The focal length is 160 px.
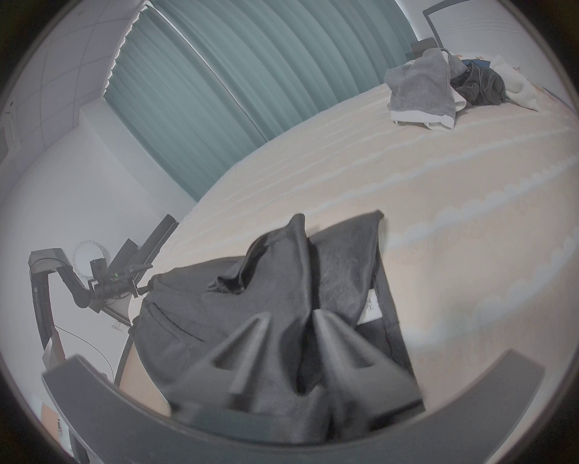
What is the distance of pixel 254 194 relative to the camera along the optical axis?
37.8cm

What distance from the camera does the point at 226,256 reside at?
0.831 feet

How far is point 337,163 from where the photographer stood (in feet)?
0.818

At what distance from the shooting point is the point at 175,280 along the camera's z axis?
301mm

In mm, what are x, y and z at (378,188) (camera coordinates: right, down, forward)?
(100, -50, 159)

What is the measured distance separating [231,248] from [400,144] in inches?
12.65

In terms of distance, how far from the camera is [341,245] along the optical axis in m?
0.132

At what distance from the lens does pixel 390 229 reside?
121 mm

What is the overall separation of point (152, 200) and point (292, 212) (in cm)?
262.3

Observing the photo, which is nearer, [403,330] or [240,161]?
[403,330]

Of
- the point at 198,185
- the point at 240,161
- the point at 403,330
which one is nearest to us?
the point at 403,330

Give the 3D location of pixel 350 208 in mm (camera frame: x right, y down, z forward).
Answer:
(67, -26, 164)

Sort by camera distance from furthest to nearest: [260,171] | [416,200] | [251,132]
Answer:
[251,132], [260,171], [416,200]

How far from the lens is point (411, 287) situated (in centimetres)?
8.5

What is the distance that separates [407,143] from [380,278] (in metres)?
0.212

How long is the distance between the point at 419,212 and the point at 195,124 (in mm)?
2119

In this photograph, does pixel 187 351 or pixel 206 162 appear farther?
pixel 206 162

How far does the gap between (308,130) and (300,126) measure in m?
0.310

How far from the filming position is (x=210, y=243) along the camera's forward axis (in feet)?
1.105

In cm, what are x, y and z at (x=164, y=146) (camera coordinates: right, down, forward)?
(-172.7, -118.8, 161.7)

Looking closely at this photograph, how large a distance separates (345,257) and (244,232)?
19.5 cm

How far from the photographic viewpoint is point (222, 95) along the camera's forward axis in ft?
3.766

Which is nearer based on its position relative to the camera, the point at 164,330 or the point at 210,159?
the point at 164,330
